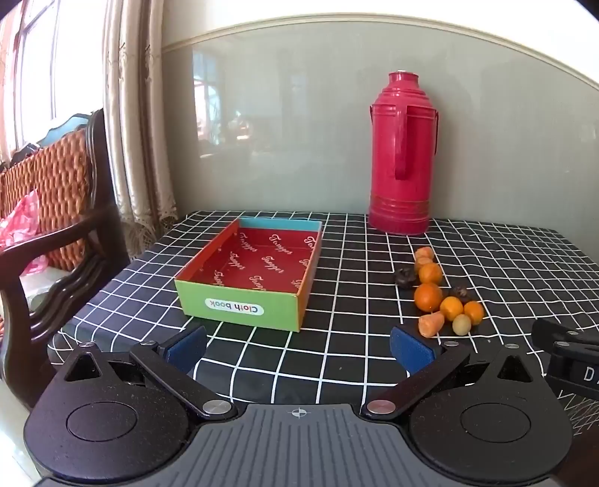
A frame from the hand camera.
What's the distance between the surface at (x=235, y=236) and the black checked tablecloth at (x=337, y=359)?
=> about 31.8 cm
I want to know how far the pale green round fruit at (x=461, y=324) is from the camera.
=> about 29.5 cm
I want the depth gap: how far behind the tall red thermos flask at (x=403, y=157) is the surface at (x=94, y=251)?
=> about 22.8 cm
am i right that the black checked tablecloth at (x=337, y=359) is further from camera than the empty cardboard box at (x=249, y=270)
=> no
